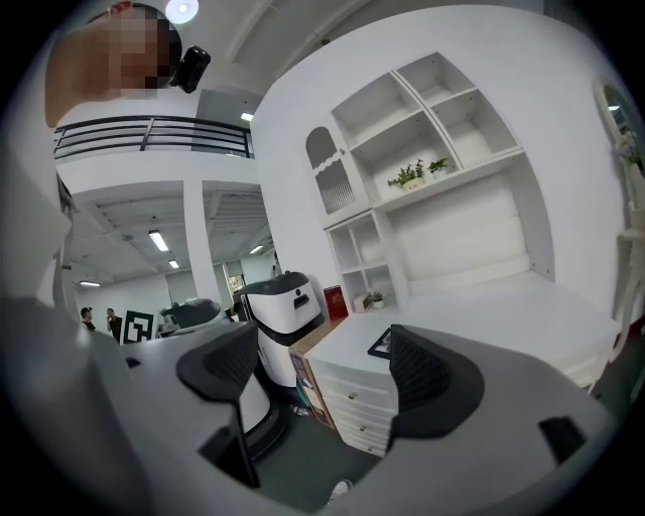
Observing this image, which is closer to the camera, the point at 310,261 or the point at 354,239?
the point at 354,239

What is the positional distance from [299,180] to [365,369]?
1.441 m

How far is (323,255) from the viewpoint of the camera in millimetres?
1275

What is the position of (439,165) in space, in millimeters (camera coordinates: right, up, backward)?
(473, 348, -464)

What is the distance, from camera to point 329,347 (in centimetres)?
53.8

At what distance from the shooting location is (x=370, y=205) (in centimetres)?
63.0

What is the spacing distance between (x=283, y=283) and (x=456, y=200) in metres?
1.189

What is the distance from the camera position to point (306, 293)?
1.190m

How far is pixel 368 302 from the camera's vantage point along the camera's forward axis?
0.778 metres

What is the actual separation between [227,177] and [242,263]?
6242 millimetres

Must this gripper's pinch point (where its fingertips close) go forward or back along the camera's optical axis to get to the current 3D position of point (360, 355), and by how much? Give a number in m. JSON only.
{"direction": "forward", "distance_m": 0.330}

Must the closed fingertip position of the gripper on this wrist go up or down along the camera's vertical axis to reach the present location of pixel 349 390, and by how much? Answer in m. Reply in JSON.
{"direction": "down", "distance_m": 0.418}

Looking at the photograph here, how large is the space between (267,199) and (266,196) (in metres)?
0.049

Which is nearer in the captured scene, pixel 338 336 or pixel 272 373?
pixel 338 336

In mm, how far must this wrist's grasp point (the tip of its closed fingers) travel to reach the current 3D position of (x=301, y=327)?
1063

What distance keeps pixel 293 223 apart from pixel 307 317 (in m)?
0.898

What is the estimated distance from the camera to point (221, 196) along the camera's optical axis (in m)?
1.919

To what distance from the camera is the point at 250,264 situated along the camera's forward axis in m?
6.806

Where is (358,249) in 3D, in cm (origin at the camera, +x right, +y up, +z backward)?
(25.7, 2.5, -103.4)

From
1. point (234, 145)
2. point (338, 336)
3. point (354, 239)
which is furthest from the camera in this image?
point (234, 145)

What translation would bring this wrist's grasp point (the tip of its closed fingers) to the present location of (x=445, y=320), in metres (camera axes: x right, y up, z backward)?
(0.455, -0.192, -0.322)

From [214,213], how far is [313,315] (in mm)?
2435

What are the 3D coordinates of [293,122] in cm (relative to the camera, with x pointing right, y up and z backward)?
(-28.2, 134.7, -126.6)

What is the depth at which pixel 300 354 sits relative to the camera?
0.660 meters

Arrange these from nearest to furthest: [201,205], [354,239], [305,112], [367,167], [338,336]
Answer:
1. [338,336]
2. [367,167]
3. [354,239]
4. [305,112]
5. [201,205]

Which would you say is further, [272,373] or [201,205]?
[201,205]

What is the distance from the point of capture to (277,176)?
157.2 cm
